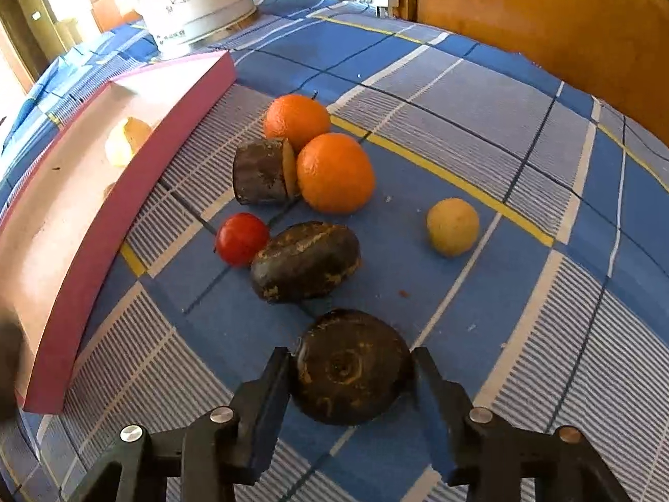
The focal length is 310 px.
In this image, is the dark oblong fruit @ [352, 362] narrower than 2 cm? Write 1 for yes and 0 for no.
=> 0
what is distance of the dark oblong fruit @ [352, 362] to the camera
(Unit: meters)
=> It's roughly 0.106 m from the lens.
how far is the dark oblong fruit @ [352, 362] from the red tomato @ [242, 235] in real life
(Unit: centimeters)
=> 7.7 cm or so.
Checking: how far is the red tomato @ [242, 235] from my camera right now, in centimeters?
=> That's 13.8 cm.
